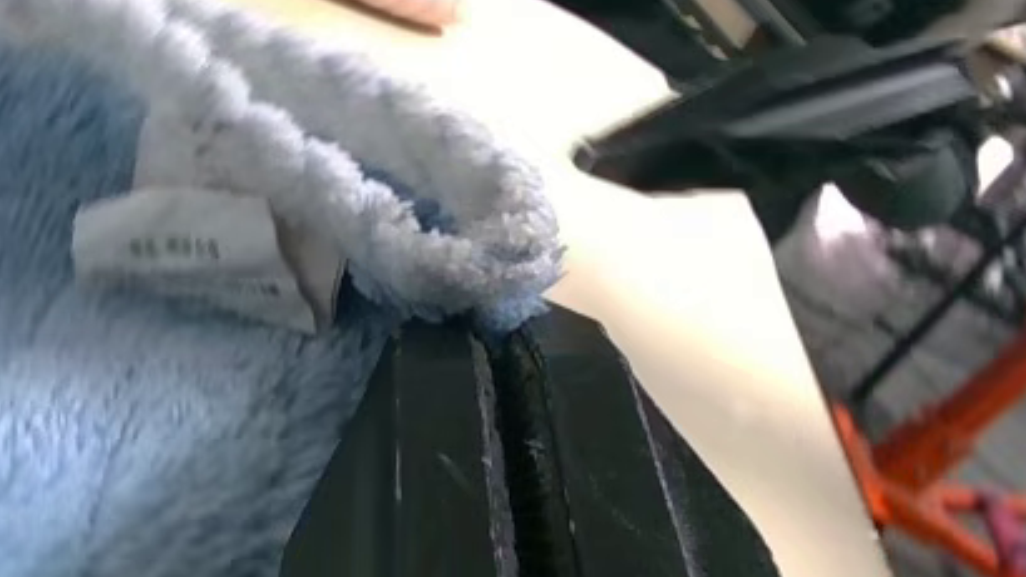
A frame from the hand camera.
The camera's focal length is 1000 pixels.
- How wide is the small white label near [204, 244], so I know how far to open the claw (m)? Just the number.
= 0.012
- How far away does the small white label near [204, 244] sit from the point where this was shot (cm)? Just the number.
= 10.0
